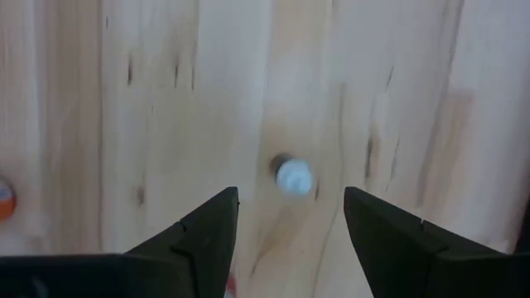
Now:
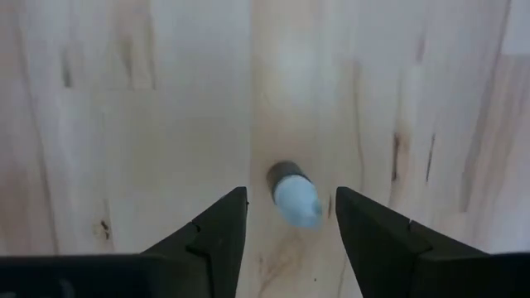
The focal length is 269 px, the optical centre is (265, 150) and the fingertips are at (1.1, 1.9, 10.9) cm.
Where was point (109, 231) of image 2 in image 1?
[144, 198]
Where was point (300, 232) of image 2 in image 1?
[293, 209]
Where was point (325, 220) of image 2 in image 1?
[313, 201]
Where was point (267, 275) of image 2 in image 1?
[263, 246]
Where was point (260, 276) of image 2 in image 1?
[257, 247]
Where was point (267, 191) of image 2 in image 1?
[269, 175]
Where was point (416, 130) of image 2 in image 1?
[385, 139]
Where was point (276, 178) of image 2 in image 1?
[277, 165]
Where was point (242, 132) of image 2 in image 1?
[253, 128]
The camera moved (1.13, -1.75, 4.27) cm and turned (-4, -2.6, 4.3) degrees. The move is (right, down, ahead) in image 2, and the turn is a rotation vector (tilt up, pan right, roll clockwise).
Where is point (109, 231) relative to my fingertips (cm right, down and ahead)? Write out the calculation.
Same point in image 1: (144, 198)
Lens distortion: small
With the camera's turn undone = (144, 198) rotated by (4, 2.6, -4.3) degrees = (163, 186)
Parallax in x = 163 - 109 = 54 px
Pixels from centre = 163 - 265 = -102 px
Depth = (focal length × move right - pixels from centre × move ahead) / parallax = (269 × 1.13 - (-102) × 4.27) / 54 = (303.97 - (-435.54)) / 54 = 739.51 / 54 = 13.7 cm
Right of the camera = (x - centre x) × depth / focal length = (109 - 265) × 13.7 / 269 = -7.9 cm
Down from the camera = (y - centre y) × depth / focal length = (231 - 150) × 13.7 / 269 = 4.1 cm
From the fingertips = (right, down, depth) - fingertips = (-7.9, 4.1, 13.7) - (1.1, 1.9, 10.9) = (-9.0, 2.2, 2.8) cm
Is that point where the fingertips would close? no
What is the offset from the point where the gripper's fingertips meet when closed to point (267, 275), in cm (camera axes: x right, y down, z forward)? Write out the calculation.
Same point in image 1: (263, 246)
Lens distortion: small
With the camera's turn undone = (263, 246) rotated by (4, 2.6, -4.3) degrees = (281, 225)
Parallax in y = 225 - 275 = -50 px
Pixels from centre = 225 - 150 = 75 px
Depth = (focal length × move down - pixels from centre × move ahead) / parallax = (269 × (-1.75) - 75 × 4.27) / (-50) = (-470.75 - 320.25) / (-50) = -791 / (-50) = 15.8 cm
Right of the camera = (x - centre x) × depth / focal length = (267 - 265) × 15.8 / 269 = 0.1 cm
Down from the camera = (y - centre y) × depth / focal length = (275 - 150) × 15.8 / 269 = 7.3 cm
From the fingertips = (right, down, depth) - fingertips = (0.1, 7.3, 15.8) - (1.1, 1.9, 10.9) = (-1.0, 5.4, 4.9) cm
Is that point where the fingertips would close? no
